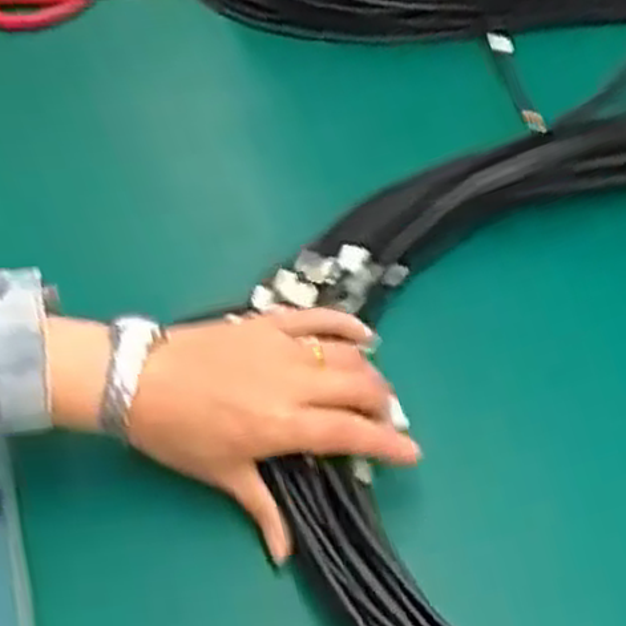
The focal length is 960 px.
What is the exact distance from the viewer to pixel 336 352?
1.547ft

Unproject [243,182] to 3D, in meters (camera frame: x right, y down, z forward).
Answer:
(-0.064, -0.121, 0.932)

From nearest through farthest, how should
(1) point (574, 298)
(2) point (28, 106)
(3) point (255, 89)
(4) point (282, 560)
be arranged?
(4) point (282, 560) → (1) point (574, 298) → (3) point (255, 89) → (2) point (28, 106)

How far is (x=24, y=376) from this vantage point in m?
0.430

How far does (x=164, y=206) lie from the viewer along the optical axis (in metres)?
0.972

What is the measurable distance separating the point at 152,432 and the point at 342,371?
9.3cm

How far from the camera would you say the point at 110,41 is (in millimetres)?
846

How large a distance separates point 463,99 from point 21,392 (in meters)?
0.472

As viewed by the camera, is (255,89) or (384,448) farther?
(255,89)

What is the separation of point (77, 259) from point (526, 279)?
586 millimetres

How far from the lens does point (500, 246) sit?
572 mm

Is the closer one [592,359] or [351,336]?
[351,336]

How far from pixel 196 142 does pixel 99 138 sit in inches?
3.87

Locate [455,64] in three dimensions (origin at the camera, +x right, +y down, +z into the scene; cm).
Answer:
(11.0, -19.0, 74.8)

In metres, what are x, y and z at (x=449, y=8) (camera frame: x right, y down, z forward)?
(0.104, -0.228, 0.738)

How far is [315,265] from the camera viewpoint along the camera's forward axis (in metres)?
0.532

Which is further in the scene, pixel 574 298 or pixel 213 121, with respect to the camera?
pixel 213 121

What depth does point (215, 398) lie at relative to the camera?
44.2 centimetres

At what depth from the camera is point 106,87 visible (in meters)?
0.889

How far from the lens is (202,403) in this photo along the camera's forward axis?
0.443 m

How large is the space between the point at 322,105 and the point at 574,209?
316 millimetres

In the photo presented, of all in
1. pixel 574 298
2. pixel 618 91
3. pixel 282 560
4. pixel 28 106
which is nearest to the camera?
pixel 282 560

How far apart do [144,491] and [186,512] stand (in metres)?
0.023
